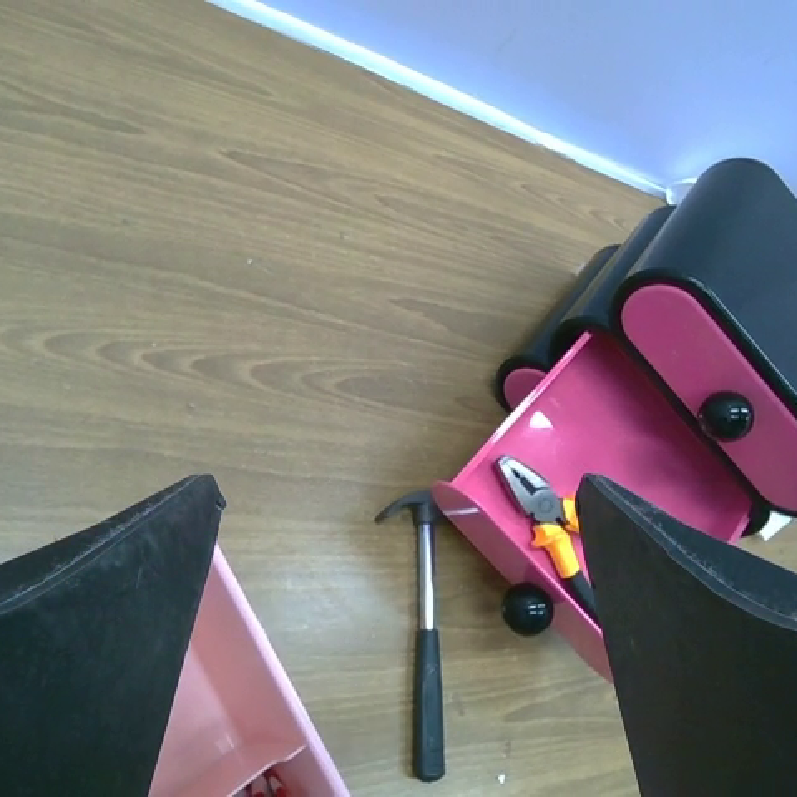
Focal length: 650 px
> If this photo were flipped horizontally, which side would the black knob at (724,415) be on, left or right?
left
> To slide the black knob to the nearest side edge of the photo, which way should it move, left or right?
right
